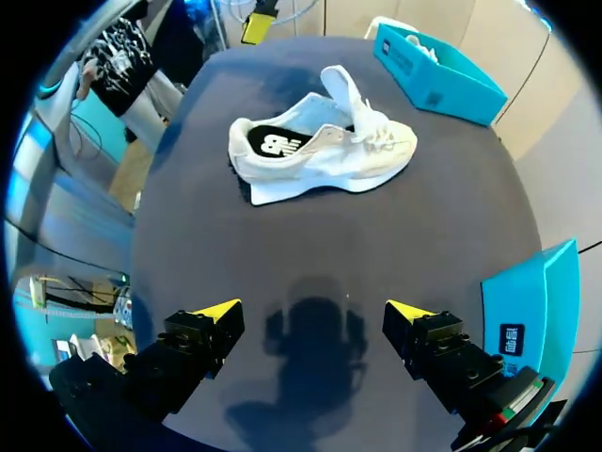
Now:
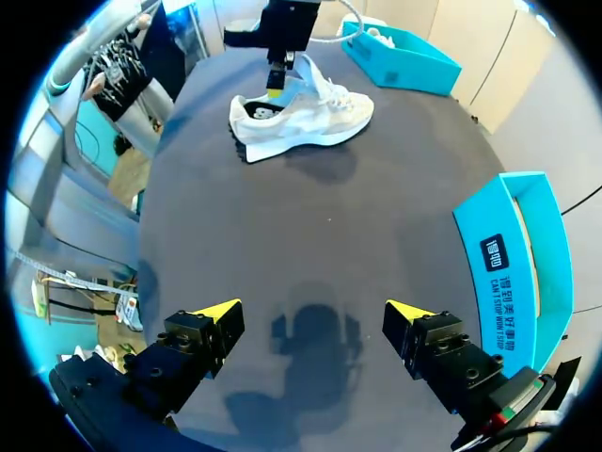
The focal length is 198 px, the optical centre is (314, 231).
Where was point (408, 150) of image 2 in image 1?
[447, 202]
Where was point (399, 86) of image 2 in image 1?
[439, 110]
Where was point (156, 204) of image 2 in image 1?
[148, 237]
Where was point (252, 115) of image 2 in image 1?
[259, 148]
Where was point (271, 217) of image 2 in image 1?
[278, 284]
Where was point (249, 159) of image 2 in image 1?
[255, 201]
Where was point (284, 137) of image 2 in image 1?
[301, 179]
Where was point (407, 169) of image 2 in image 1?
[444, 229]
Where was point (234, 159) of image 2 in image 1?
[237, 196]
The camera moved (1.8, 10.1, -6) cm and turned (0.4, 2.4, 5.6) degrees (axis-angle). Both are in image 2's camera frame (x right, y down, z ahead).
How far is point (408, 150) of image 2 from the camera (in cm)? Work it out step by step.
In image 1: (447, 202)
Lens distortion: too large to triangulate
Estimated depth ≈ 36.1 cm
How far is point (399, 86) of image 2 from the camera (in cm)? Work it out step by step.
In image 1: (439, 110)
Lens distortion: too large to triangulate
Estimated depth ≈ 43.4 cm
